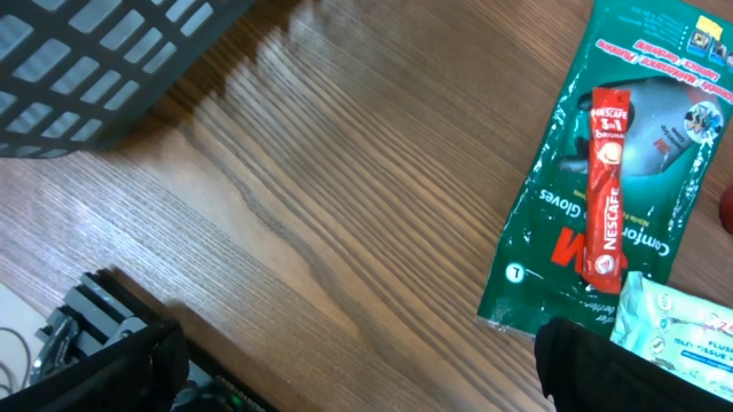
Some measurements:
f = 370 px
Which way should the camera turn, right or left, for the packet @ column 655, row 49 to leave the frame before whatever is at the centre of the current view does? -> Left
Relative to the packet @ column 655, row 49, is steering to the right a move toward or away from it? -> Toward
